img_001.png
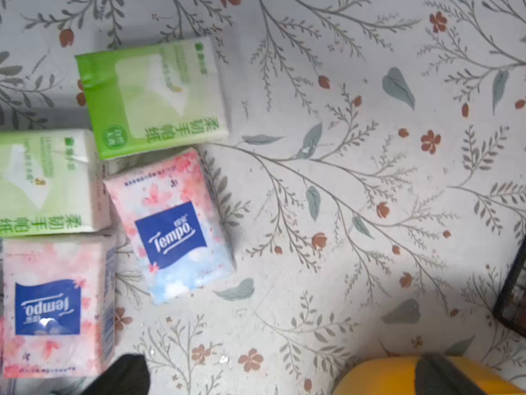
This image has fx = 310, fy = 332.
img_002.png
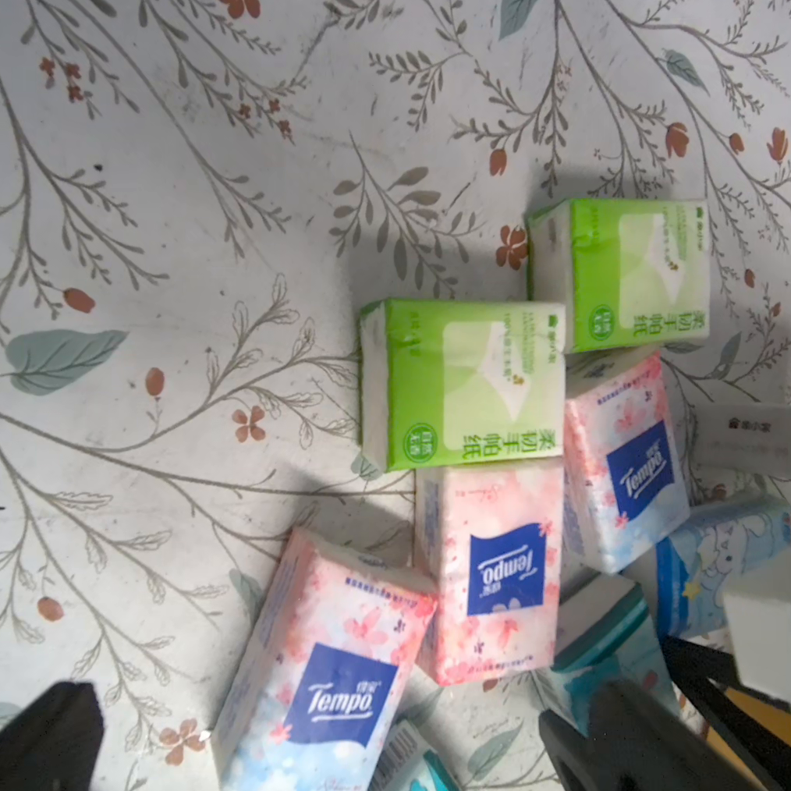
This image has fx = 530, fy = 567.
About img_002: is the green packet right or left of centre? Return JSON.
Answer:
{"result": "right"}
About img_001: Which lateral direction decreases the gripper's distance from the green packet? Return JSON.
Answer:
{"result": "left"}
